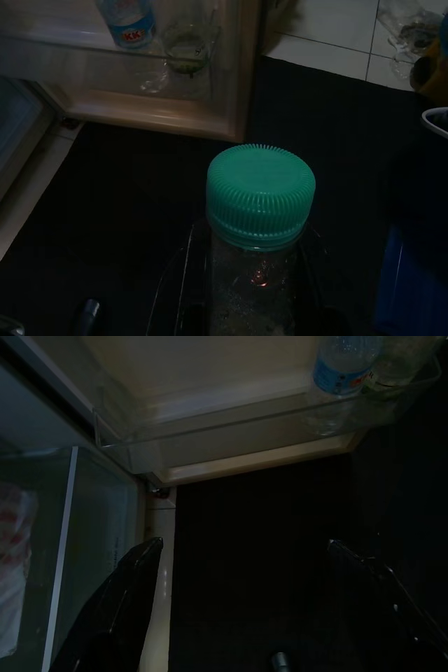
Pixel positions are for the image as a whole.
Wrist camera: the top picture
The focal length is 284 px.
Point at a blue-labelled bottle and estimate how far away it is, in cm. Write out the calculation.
Location: (126, 20)
Edges: (107, 24), (155, 24)
Size in the image = 155 - 107 = 48 px
True size: about 5.6 cm
Depth = focal length * true size / size in the image = 284 * 5.6 / 48 = 33.1 cm
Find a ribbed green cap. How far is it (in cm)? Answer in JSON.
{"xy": [261, 194], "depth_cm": 6.5}
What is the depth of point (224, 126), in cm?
71.7
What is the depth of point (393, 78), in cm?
89.5
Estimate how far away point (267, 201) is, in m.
0.064
